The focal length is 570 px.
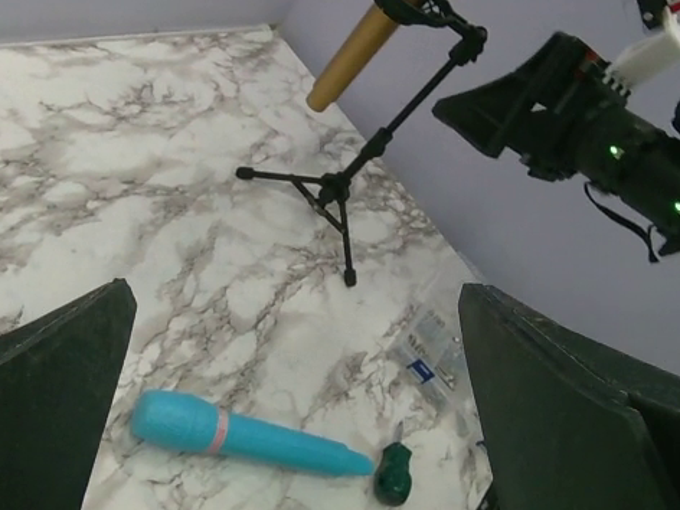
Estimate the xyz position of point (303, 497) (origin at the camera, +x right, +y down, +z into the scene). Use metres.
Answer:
(-0.034, 0.220, 0.519)

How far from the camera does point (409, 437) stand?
633mm

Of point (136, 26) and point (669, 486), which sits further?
point (136, 26)

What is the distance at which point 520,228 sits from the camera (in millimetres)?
855

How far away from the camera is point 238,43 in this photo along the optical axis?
84.8 cm

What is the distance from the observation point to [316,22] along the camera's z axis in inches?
36.46

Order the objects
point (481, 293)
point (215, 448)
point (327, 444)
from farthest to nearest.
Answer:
point (327, 444) → point (215, 448) → point (481, 293)

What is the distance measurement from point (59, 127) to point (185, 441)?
35.1cm

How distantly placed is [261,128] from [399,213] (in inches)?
9.56

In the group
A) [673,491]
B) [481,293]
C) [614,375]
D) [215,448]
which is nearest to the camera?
[673,491]

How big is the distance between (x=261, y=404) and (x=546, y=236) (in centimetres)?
50.8

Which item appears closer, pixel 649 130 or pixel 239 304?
pixel 649 130

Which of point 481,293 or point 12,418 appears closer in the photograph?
point 12,418

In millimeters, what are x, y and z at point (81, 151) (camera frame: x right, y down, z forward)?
(-269, -107, 573)

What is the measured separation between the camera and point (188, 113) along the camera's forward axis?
70.0 cm

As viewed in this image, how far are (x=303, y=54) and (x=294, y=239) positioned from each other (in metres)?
0.416

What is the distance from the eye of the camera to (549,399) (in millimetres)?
95

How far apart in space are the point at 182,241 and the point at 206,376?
148 mm

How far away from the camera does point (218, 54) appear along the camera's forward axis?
2.636 ft

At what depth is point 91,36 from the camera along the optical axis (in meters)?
0.671

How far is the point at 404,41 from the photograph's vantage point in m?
0.853

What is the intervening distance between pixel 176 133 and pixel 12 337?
0.604 m

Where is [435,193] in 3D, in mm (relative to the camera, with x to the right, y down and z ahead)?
(154, -99, 912)
